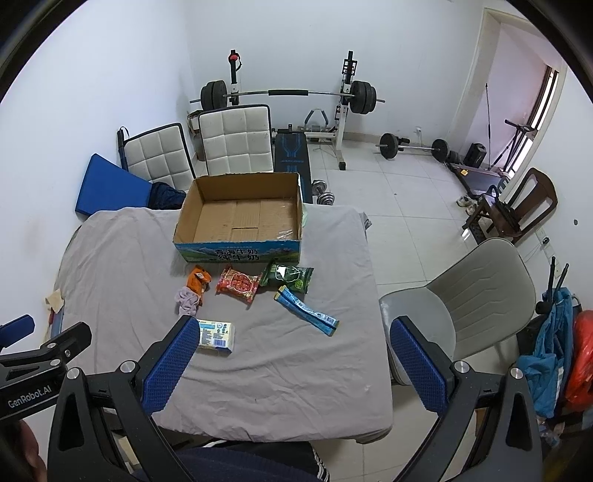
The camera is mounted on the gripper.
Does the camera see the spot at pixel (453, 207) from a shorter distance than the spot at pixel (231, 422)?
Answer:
nope
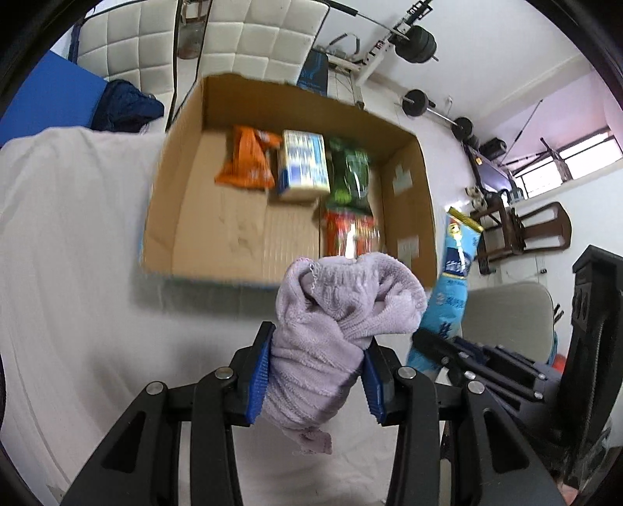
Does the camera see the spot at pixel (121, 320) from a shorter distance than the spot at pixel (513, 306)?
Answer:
yep
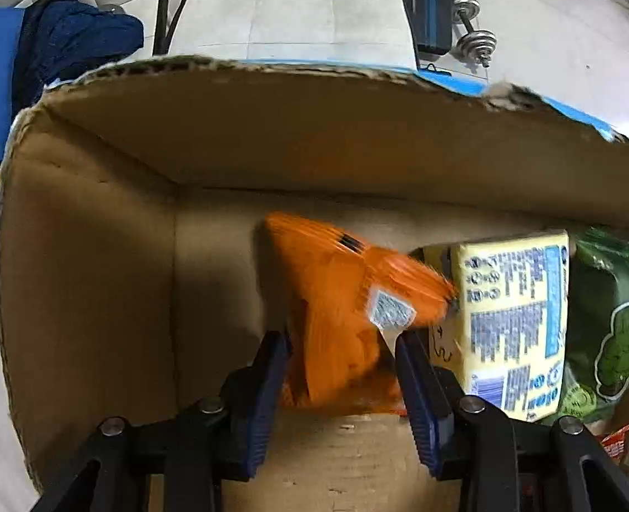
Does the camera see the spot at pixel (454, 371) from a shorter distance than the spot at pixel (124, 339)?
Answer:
nope
